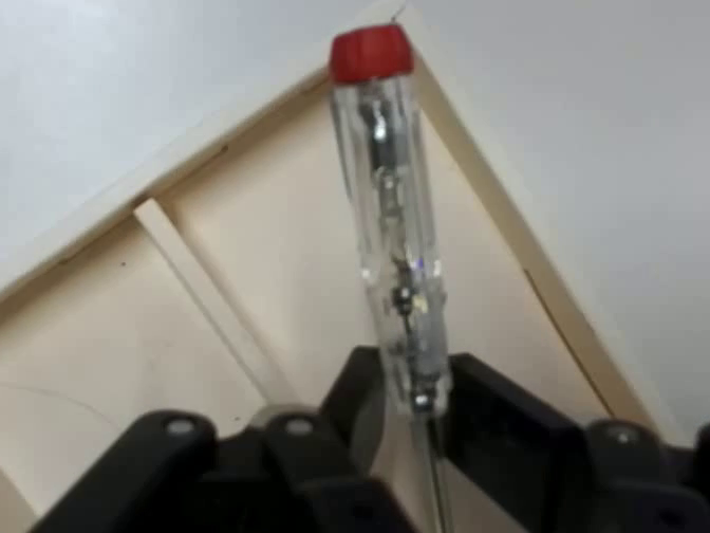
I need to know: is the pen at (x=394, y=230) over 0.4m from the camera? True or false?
False
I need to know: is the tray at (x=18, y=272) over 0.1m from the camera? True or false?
True
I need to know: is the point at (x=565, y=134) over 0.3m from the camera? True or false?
False
